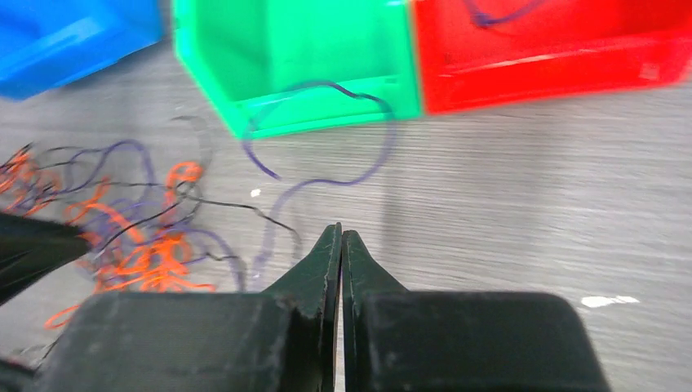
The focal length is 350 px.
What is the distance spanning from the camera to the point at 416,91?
0.18 m

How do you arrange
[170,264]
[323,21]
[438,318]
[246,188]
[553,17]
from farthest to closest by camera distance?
1. [170,264]
2. [246,188]
3. [323,21]
4. [553,17]
5. [438,318]

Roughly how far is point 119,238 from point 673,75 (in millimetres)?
385

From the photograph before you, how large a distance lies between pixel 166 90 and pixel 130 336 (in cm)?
29.8

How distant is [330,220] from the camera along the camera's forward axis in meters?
0.25

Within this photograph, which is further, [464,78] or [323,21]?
[323,21]

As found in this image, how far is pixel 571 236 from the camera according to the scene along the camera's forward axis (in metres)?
0.20

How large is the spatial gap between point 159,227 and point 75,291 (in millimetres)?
115

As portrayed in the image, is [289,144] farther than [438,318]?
Yes

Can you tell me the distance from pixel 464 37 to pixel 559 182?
0.340 ft

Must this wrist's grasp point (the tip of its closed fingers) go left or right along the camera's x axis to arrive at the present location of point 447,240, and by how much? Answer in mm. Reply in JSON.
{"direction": "right", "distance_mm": 66}

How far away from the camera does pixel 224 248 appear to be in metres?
0.27

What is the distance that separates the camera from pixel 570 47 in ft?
0.54

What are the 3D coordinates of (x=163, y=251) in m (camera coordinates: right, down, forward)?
(-0.151, 0.044, 0.288)

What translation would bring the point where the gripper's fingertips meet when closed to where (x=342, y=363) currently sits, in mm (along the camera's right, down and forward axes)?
(1, 39, -31)

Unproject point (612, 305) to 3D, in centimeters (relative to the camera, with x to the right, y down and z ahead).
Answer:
(15.1, 6.1, 19.9)

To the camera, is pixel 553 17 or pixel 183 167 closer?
pixel 553 17

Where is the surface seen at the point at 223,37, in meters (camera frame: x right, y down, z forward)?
(-0.074, -0.094, 0.207)

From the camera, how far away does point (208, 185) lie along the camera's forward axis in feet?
0.90

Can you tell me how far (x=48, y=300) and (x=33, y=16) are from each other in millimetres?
258

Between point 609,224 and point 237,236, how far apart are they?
0.24 m

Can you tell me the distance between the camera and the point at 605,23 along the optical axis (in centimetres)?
19.3

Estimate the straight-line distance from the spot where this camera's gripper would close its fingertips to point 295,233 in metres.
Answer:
0.11

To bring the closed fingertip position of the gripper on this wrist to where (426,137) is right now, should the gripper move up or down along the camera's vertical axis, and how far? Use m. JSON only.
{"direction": "up", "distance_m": 0.055}

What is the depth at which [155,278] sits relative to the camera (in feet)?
0.95

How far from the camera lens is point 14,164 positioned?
336 millimetres

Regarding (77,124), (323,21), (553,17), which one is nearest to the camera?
(553,17)
